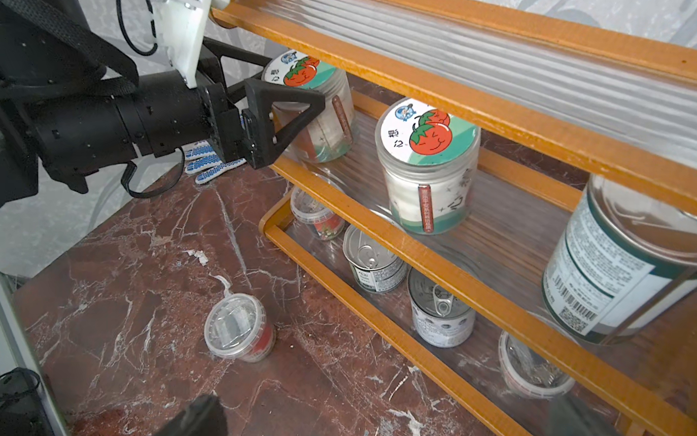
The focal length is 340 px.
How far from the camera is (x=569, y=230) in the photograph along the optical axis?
0.201 m

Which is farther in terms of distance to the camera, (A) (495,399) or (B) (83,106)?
(A) (495,399)

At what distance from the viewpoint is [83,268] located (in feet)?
2.003

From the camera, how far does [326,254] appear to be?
512 millimetres

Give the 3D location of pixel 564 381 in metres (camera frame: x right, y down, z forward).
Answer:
(0.192, 0.135, 0.285)

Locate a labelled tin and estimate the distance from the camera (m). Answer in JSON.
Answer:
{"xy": [608, 265], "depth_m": 0.169}

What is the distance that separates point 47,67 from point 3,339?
53.2 cm

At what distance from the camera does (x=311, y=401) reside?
0.409 metres

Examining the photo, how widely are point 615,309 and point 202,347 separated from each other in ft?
1.541

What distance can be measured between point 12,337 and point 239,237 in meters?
0.350

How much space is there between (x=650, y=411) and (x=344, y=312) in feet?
1.061

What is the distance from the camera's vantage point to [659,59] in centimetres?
17.9

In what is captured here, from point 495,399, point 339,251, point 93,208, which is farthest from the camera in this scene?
point 93,208

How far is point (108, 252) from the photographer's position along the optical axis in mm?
617

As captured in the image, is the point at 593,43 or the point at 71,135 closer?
the point at 593,43

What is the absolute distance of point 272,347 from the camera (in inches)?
17.79

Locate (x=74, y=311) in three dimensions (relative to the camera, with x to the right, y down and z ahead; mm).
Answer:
(-409, 132, 565)

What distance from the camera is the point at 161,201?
659mm

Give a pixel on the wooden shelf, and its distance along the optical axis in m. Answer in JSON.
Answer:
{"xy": [541, 139], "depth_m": 0.168}
